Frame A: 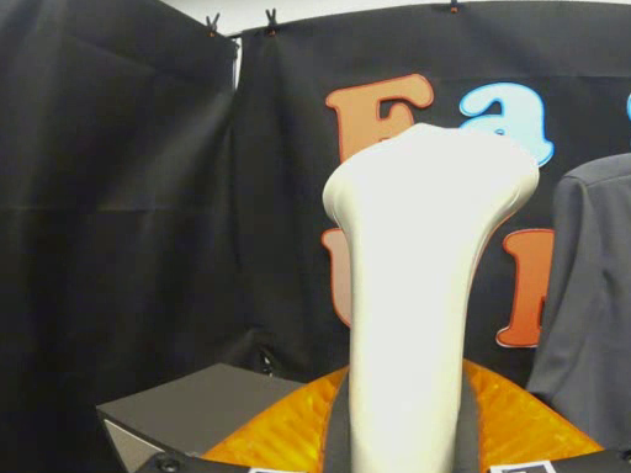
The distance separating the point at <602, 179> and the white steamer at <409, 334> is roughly 11.6 inches.
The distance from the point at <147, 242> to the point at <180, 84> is 18.3 inches.
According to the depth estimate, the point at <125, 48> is 30.1 inches from the camera.
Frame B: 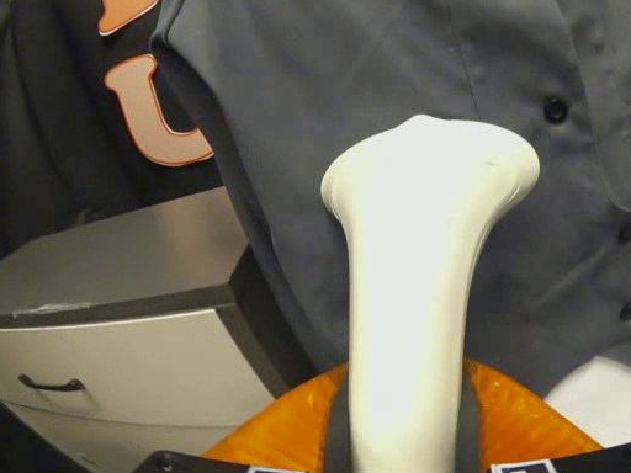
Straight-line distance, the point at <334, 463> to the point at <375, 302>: 2.3 inches.
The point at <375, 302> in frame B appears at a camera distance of 4.9 inches.
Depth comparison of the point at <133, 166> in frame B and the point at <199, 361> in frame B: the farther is the point at <133, 166> in frame B.
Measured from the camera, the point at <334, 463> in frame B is 3.2 inches away.
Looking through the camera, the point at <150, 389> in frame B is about 13.4 inches away.
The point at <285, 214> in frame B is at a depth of 9.6 inches.
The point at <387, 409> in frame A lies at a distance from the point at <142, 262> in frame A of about 34.2 inches.
